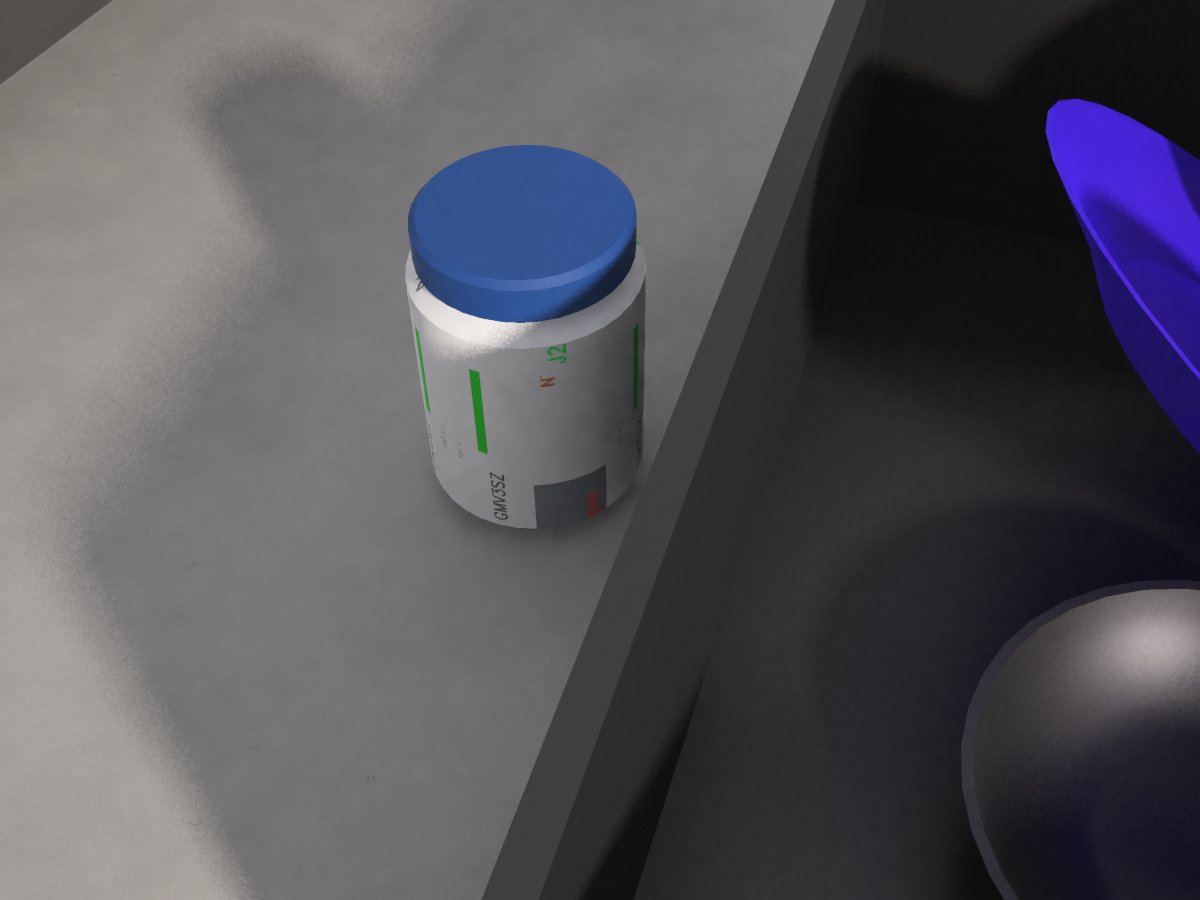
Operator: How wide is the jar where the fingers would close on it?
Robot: About 6.5 centimetres.
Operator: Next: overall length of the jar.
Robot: About 11.4 centimetres.
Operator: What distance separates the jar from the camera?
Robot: About 38.2 centimetres.
